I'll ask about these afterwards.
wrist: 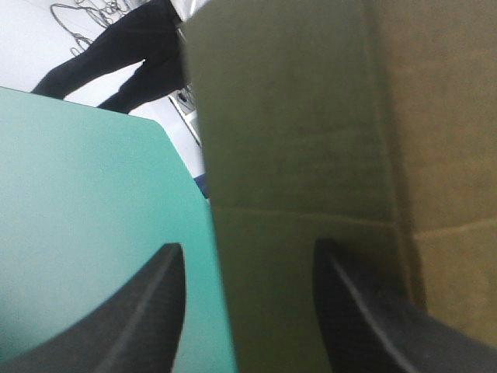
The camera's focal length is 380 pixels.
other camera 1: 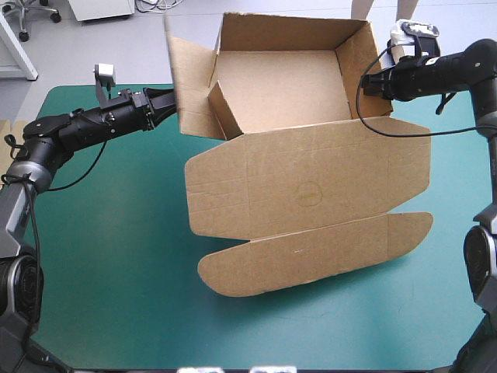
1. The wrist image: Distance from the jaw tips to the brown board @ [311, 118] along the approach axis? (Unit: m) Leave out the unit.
0.017
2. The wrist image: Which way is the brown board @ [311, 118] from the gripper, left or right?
right
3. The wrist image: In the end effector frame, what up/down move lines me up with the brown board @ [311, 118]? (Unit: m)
0.044 up
